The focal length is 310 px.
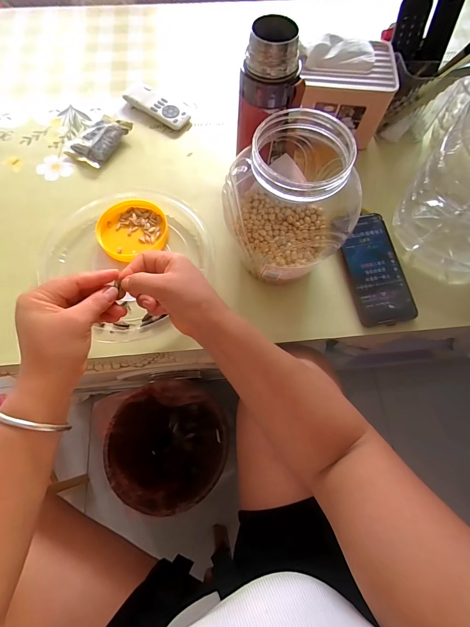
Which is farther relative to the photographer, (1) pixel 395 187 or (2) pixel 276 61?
(1) pixel 395 187

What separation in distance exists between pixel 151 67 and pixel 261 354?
0.630 meters

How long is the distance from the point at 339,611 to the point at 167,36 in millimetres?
957

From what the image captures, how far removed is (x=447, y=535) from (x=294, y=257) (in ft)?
1.005

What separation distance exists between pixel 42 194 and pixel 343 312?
1.602 feet

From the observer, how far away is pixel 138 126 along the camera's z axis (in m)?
0.529

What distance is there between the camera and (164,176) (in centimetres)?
50.7

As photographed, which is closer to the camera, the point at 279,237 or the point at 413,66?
the point at 279,237

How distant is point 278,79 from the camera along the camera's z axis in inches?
12.29

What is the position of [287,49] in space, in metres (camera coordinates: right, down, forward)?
(0.050, -0.252, 0.293)

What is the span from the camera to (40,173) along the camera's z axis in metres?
0.499

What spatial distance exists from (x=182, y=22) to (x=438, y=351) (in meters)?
0.994

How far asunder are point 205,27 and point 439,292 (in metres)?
0.733

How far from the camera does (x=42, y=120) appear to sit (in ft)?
1.782

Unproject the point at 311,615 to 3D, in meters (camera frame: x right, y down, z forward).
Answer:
(0.062, 0.245, 0.248)

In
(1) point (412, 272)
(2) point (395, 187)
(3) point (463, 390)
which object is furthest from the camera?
(3) point (463, 390)

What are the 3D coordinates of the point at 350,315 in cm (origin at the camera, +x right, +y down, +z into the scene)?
(15.8, 0.3, 41.9)

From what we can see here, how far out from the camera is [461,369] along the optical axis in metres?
0.820

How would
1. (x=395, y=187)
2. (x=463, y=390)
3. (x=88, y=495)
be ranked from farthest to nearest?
(x=463, y=390), (x=88, y=495), (x=395, y=187)

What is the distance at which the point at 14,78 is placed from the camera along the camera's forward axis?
1.861 feet

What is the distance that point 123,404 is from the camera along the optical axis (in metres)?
0.595

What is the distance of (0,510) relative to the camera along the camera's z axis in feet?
0.815

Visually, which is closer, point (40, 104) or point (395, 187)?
point (395, 187)
